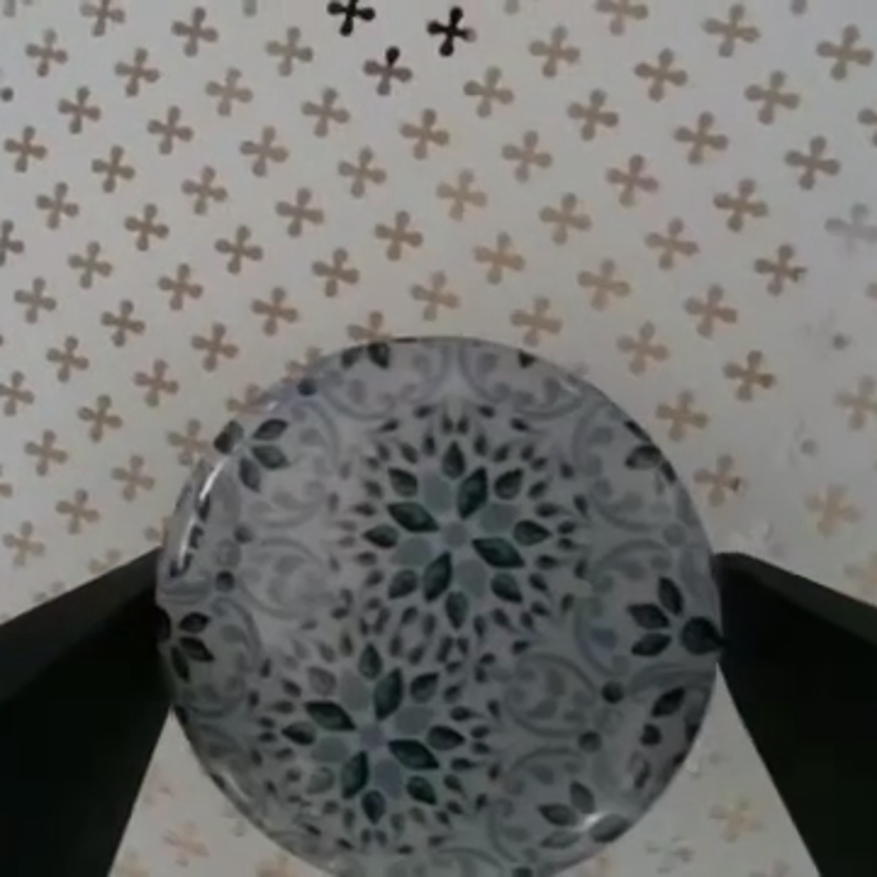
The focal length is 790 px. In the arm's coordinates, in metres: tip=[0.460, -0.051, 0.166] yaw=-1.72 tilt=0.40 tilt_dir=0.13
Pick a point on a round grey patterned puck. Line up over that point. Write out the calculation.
Round grey patterned puck: at (437, 607)
Where the gripper would land: (445, 584)
Error right in the image ≈ -0.001 m
Error up in the image ≈ 0.000 m
Image right, in the arm's axes = (cos(yaw), sin(yaw)) = (cos(-1.72), sin(-1.72)) = (-0.149, -0.989)
Image up, in the arm's axes = (-sin(yaw), cos(yaw)) = (0.989, -0.149)
Move = error right · image right + error up · image up = -0.001 · (-0.149, -0.989) + 0.000 · (0.989, -0.149) = (0.000, 0.001) m
New position = tip + move = (0.460, -0.051) + (0.000, 0.001) = (0.460, -0.050) m
Distance to move = √(0.000² + 0.001²) = 0.001 m
Lined up before moving (within 0.02 m)? 0.001 < 0.02, so yes
